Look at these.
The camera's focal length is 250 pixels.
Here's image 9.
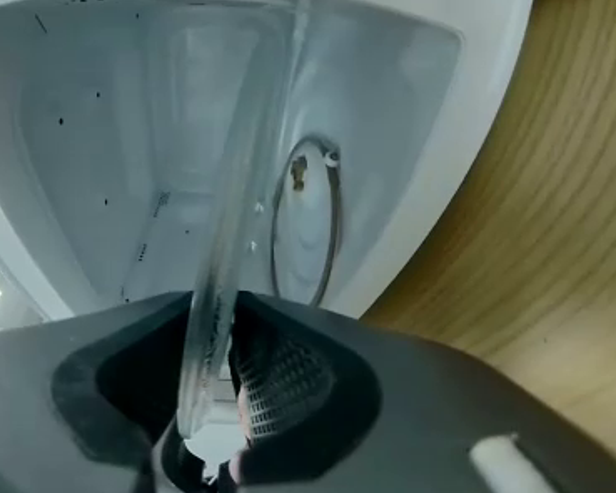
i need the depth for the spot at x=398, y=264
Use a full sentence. From the viewpoint of this photo, the spot at x=398, y=264 is 138 millimeters away.
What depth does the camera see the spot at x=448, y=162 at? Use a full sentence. The distance between the lens and the spot at x=448, y=162 is 91 millimeters.
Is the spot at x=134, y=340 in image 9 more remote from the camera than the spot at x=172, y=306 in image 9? No.
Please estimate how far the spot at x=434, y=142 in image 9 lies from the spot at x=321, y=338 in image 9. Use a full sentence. The direct distance between the spot at x=434, y=142 in image 9 and the spot at x=321, y=338 in image 9 works out to 75 millimeters.
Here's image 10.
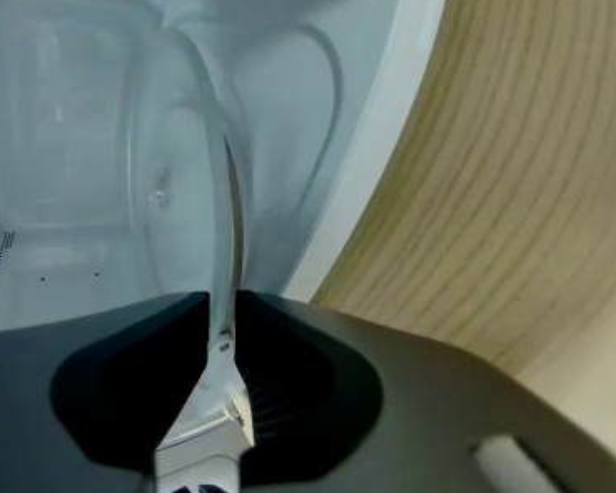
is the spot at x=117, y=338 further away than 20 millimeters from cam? Yes.
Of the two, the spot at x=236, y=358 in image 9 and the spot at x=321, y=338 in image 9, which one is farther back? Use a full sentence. From the camera's viewpoint, the farther of the spot at x=236, y=358 in image 9 and the spot at x=321, y=338 in image 9 is the spot at x=236, y=358 in image 9.
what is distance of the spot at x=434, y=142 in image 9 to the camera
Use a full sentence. The range from the camera to the spot at x=434, y=142 in image 9 is 85 millimeters.
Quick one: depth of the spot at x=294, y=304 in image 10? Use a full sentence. Along the camera's viewing axis, the spot at x=294, y=304 in image 10 is 103 millimeters out.
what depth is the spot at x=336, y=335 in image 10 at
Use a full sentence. Looking through the camera, the spot at x=336, y=335 in image 10 is about 83 millimeters away.
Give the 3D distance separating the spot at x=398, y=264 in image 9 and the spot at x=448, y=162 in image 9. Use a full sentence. The real-world distance between the spot at x=398, y=264 in image 9 and the spot at x=448, y=162 in image 9 is approximately 61 millimeters.
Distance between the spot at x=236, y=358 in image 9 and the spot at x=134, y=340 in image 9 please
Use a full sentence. The segment joining the spot at x=236, y=358 in image 9 and the spot at x=134, y=340 in image 9 has a length of 57 millimeters.
